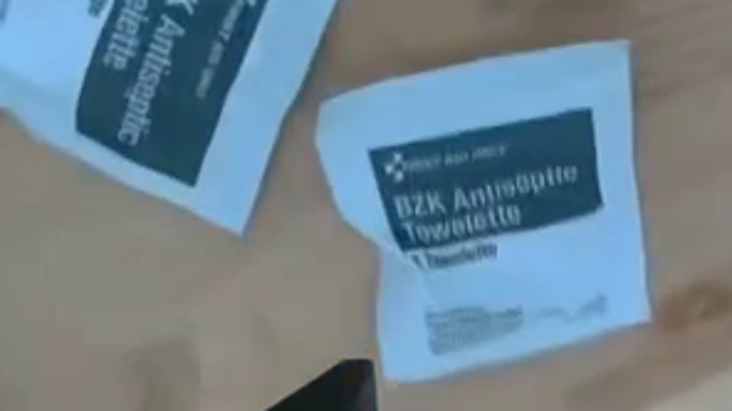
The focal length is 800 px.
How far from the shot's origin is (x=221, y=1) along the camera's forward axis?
4.91 inches

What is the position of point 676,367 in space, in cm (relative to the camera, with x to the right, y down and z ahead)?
(6.0, 3.1, 14.7)

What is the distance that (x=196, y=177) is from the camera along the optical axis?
0.14 metres

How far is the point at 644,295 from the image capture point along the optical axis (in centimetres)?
14.1

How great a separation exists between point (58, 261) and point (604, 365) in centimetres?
10.2

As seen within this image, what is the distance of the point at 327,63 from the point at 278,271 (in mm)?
39

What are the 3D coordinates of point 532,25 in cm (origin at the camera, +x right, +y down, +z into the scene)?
(2.6, -2.8, 12.3)

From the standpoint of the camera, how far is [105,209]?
14.4 cm

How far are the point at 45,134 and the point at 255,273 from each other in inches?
1.59

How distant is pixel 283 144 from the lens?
135 millimetres

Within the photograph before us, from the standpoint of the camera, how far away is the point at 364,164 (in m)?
0.13

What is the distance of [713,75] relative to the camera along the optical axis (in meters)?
0.12

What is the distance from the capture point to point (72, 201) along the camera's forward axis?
144mm

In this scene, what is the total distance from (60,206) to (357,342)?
56 millimetres

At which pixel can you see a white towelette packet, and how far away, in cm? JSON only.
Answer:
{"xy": [490, 209], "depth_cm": 13.5}

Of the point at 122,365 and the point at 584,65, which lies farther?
the point at 122,365
